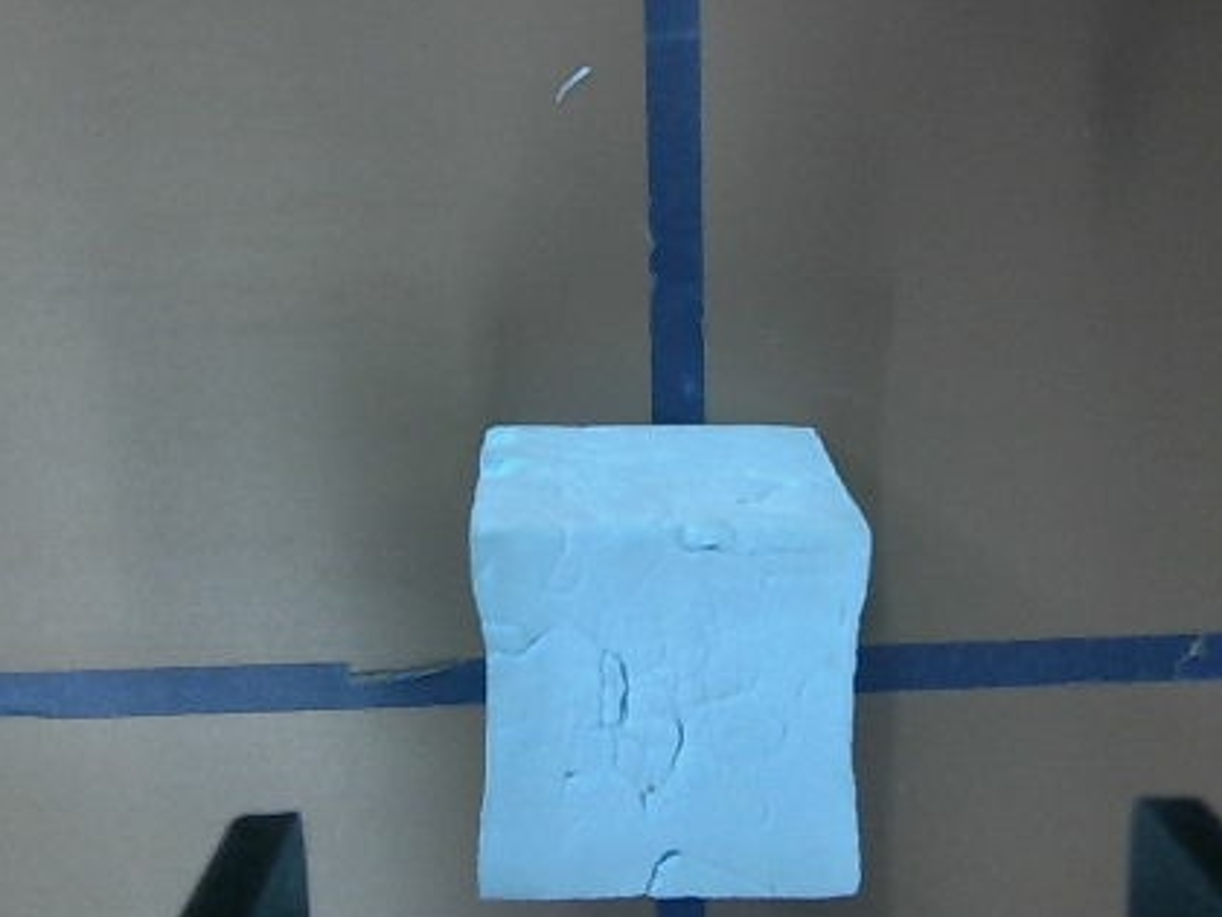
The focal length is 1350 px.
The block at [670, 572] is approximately five centimetres in width.
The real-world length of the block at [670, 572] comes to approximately eight centimetres.
